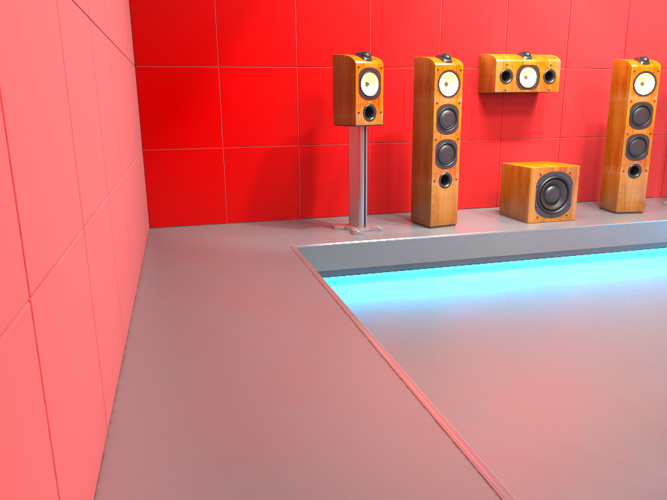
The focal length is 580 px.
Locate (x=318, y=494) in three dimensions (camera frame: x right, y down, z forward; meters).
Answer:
(-0.03, 0.49, 1.16)

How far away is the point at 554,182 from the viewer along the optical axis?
3728 millimetres

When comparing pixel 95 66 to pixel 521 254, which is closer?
pixel 95 66

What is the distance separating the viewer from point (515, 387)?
2110 mm

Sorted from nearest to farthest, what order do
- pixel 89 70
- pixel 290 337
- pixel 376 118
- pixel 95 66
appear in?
1. pixel 89 70
2. pixel 95 66
3. pixel 290 337
4. pixel 376 118

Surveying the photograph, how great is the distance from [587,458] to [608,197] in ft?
9.48

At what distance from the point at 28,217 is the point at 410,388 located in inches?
42.5

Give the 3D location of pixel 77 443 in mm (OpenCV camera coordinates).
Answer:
(-457, 347, 1033)

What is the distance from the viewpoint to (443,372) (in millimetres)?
2234

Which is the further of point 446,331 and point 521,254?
point 521,254

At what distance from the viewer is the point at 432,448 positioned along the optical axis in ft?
4.28

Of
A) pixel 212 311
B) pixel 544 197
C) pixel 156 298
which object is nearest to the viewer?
pixel 212 311

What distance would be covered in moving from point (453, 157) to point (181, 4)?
1893 millimetres

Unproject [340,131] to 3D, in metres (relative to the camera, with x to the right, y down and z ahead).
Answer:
(0.05, -0.80, 3.91)

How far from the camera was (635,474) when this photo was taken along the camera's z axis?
63.3 inches

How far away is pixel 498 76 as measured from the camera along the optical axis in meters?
3.86

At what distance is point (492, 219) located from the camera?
390cm

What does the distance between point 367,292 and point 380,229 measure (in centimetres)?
53

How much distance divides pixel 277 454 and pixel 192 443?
0.21 meters

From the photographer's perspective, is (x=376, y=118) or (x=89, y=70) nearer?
(x=89, y=70)

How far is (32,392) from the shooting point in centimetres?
77

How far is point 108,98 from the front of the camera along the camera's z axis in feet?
6.35

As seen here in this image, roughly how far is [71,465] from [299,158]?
121 inches
